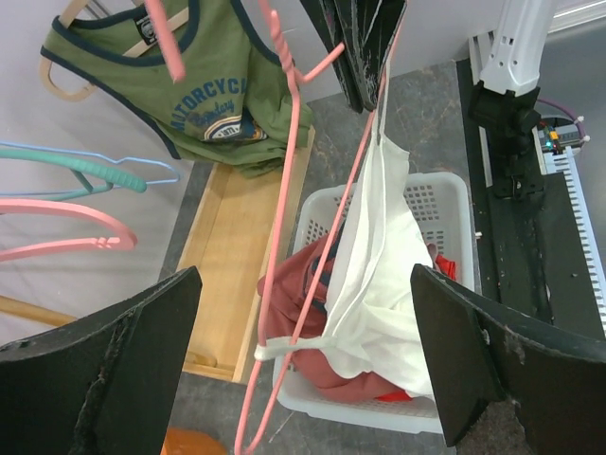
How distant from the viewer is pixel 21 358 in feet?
0.205

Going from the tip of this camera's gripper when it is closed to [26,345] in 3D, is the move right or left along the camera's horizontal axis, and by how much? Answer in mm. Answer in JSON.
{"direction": "left", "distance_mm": 56}

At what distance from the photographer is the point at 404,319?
432 millimetres

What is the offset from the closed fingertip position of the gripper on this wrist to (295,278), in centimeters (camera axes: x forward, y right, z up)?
(40.4, -1.7, -5.5)

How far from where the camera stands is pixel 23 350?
0.234 ft

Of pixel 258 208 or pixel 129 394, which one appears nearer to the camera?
pixel 129 394

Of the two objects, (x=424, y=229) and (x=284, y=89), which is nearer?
(x=424, y=229)

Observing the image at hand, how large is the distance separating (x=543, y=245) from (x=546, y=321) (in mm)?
112

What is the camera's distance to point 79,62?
0.614 m

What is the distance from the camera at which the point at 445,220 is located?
597 millimetres

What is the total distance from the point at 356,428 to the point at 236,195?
564 millimetres

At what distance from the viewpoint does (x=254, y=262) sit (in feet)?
2.520

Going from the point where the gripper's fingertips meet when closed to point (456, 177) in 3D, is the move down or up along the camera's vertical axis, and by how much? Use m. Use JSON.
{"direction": "up", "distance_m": 0.092}

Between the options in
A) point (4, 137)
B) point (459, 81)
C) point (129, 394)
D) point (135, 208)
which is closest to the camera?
point (129, 394)

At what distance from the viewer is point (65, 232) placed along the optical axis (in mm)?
722

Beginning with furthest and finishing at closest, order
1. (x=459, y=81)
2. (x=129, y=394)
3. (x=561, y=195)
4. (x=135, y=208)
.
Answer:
(x=135, y=208), (x=459, y=81), (x=561, y=195), (x=129, y=394)

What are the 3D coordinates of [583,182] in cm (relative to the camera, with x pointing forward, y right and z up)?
(55.6, 41.7, 7.0)

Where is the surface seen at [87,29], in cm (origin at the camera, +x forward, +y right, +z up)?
(59.0, -35.6, 32.0)

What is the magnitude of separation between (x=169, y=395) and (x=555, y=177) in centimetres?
64.2

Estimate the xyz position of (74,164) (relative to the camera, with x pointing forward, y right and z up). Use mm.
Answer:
(353, -225, 62)

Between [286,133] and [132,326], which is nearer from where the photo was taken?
[132,326]

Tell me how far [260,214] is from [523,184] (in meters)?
0.507

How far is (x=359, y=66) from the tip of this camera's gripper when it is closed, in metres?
0.148

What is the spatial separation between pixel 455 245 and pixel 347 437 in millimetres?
324

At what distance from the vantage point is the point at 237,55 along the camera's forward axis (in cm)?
62.8

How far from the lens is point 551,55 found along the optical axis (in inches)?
26.93

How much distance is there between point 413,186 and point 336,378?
0.993ft
